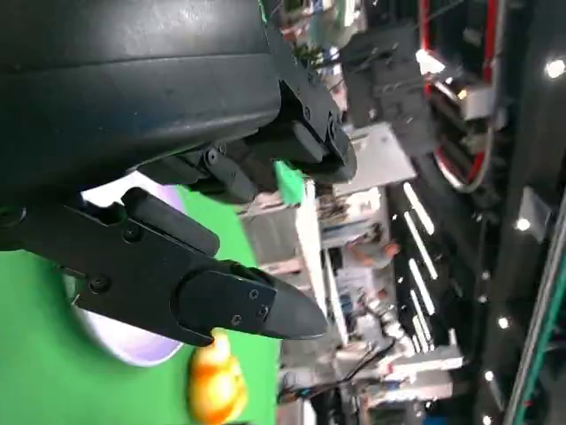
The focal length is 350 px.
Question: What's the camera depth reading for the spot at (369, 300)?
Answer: 2.75 meters.

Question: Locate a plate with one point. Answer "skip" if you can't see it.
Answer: (133, 350)

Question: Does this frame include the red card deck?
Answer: No.

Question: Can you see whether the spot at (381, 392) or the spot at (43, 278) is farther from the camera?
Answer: The spot at (381, 392).

